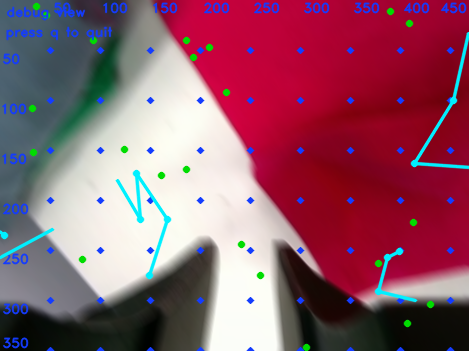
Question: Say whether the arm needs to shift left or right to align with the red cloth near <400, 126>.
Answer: right

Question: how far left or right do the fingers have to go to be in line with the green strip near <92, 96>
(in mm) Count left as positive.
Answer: 87

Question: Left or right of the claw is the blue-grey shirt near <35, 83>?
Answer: left

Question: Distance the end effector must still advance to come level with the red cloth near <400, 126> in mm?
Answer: 36

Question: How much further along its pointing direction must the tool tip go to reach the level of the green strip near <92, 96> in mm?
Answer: 85

